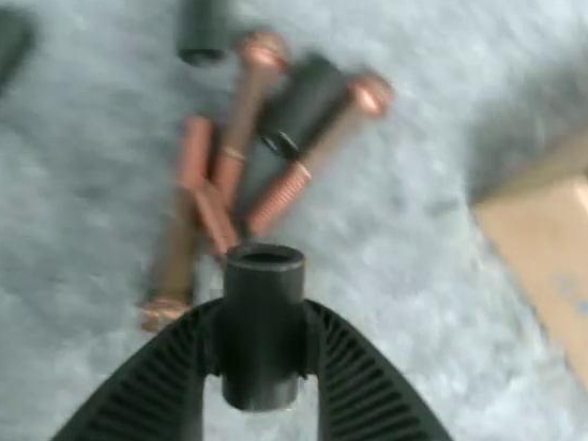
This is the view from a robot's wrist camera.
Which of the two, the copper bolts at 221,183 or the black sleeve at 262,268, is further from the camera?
The copper bolts.

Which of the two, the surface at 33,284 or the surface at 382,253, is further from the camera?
The surface at 382,253.

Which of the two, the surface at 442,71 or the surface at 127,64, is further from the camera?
The surface at 442,71.

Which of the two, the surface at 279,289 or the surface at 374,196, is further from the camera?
The surface at 374,196.

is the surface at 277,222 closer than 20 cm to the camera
Yes.

